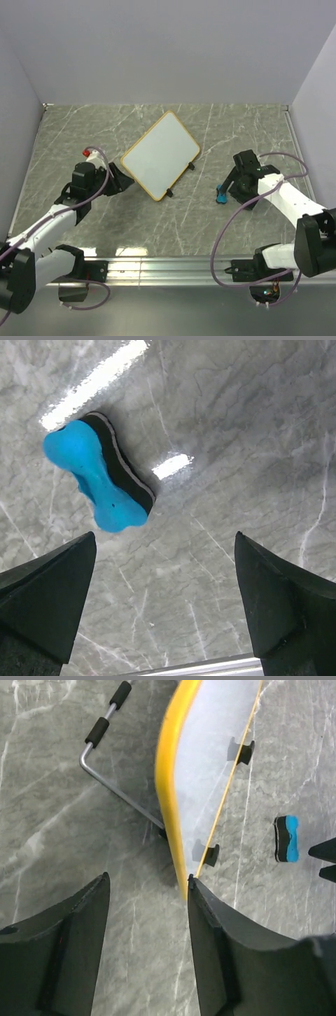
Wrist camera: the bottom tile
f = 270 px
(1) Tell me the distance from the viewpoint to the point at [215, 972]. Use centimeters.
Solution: 8.0cm.
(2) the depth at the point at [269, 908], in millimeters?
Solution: 415mm.
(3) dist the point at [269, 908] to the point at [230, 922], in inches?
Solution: 14.1in.
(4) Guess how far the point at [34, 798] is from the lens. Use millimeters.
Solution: 201mm.
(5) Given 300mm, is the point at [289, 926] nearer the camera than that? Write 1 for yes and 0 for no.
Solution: 0
